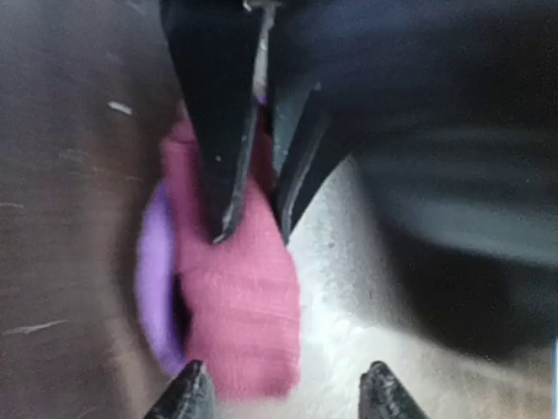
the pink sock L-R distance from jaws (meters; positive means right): -0.014
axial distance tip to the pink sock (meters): 0.033
